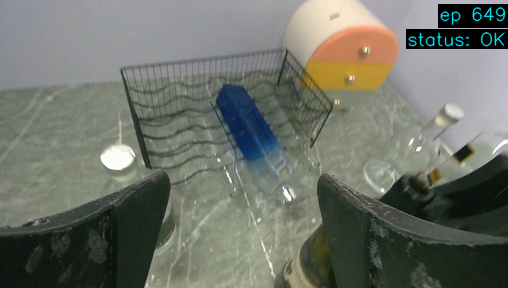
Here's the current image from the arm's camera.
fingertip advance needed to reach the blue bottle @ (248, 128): 28.9 centimeters
